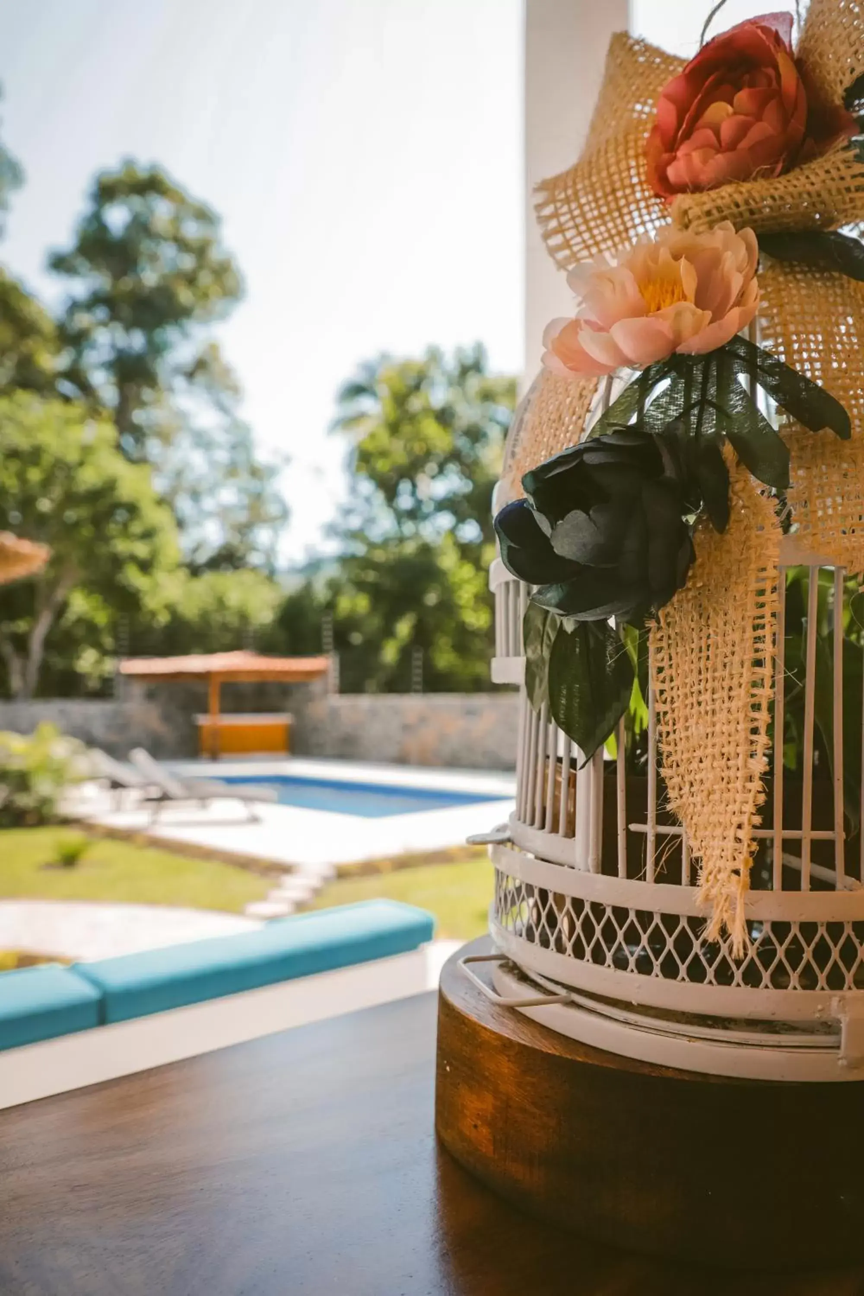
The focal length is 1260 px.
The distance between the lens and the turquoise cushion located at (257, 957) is 466.3cm.
